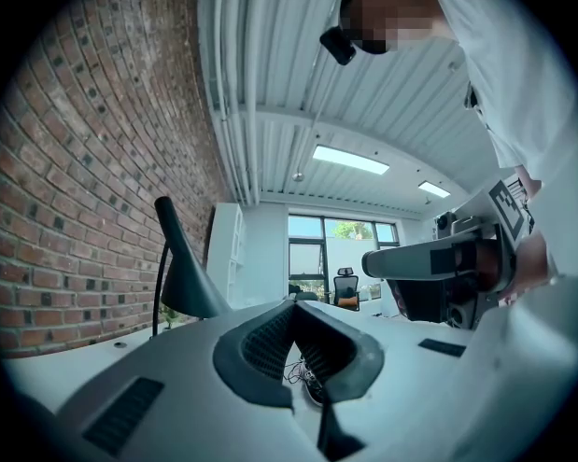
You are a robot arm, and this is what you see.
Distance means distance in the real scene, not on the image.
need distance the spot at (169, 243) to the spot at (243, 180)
It's about 2.07 m.
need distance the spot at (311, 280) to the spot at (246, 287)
It's about 1.43 m.
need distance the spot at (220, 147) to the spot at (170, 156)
It's about 1.00 m.
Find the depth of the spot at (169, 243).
Depth: 0.25 m.
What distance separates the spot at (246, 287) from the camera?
It's about 2.53 m away.
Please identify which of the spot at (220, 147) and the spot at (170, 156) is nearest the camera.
The spot at (170, 156) is in front.
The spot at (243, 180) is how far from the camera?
It's roughly 2.09 m from the lens.
